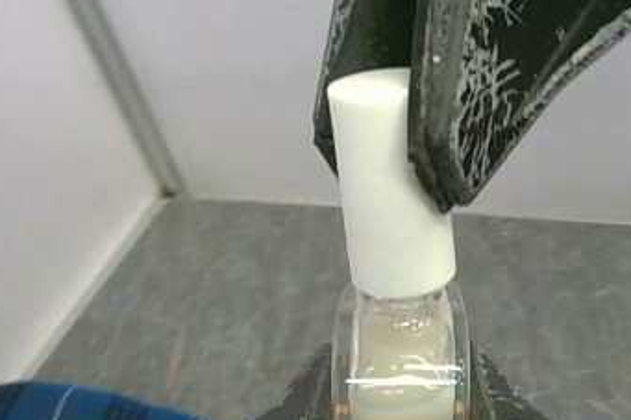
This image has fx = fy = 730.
The estimated depth of the bottle at x=400, y=332 from the camera is 110 mm.
The estimated depth of the white cap at x=400, y=252 from the camera is 107 mm.
